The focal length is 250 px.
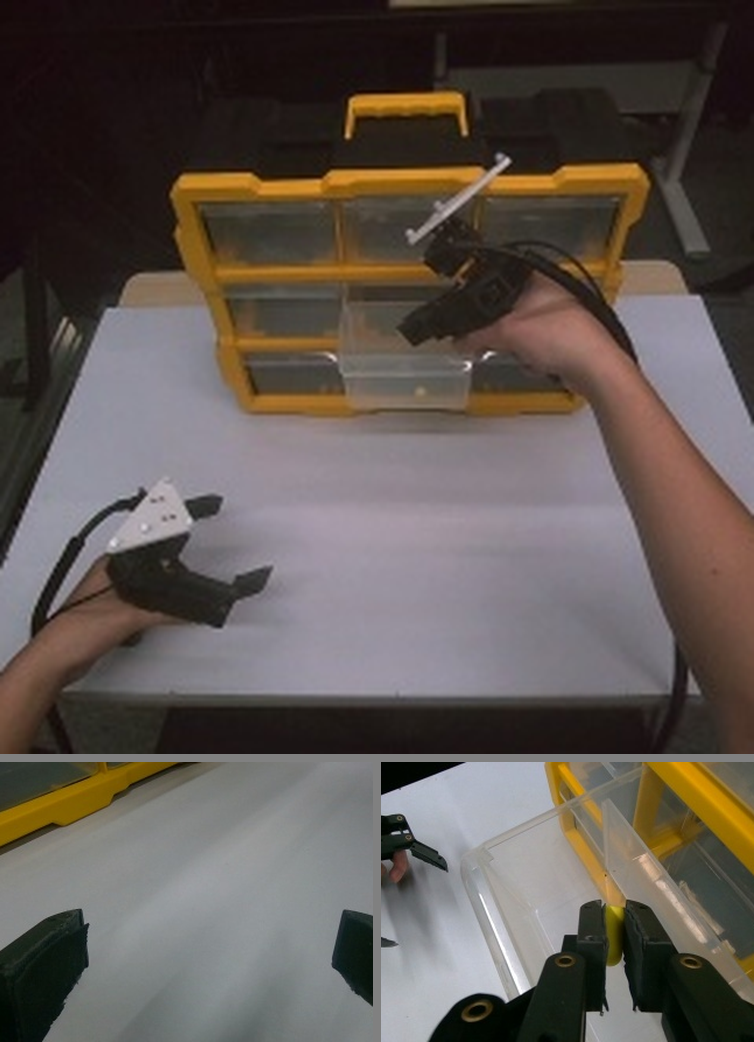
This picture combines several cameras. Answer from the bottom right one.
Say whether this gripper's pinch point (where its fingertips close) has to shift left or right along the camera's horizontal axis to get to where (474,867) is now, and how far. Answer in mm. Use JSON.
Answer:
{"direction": "left", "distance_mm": 61}

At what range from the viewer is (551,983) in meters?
0.06

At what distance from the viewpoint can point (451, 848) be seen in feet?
1.24

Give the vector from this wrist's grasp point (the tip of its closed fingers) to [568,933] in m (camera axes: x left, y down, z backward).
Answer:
(0.017, 0.030, -0.194)

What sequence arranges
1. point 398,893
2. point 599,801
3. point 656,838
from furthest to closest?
1. point 398,893
2. point 656,838
3. point 599,801

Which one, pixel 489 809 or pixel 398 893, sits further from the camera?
pixel 489 809

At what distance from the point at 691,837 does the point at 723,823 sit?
11.2 cm

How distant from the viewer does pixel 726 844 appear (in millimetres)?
96

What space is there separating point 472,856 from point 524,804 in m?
0.30

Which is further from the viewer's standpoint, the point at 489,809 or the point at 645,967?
the point at 489,809

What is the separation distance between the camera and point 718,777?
0.304 ft

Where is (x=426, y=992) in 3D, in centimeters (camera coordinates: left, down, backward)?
(15.8, 10.3, -30.0)

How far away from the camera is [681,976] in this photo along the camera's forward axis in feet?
0.20

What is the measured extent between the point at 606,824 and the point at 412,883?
1.048ft

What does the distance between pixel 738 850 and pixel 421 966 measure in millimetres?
338

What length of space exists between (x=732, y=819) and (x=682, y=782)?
0.03 metres

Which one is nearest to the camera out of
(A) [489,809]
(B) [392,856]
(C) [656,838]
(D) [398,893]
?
(C) [656,838]

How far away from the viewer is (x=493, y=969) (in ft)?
0.98

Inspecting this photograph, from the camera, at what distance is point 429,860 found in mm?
294

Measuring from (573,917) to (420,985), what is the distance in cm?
19.3

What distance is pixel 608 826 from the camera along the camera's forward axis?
0.458 feet

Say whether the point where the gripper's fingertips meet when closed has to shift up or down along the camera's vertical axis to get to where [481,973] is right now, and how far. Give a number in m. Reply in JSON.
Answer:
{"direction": "down", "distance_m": 0.076}

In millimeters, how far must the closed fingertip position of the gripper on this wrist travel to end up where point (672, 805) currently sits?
102

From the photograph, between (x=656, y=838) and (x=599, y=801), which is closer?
(x=599, y=801)

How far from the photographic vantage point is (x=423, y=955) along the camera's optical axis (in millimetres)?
318

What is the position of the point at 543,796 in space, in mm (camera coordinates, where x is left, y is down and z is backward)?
(36, -164, -397)

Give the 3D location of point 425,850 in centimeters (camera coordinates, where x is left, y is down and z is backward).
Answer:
(15.4, -5.7, -28.8)
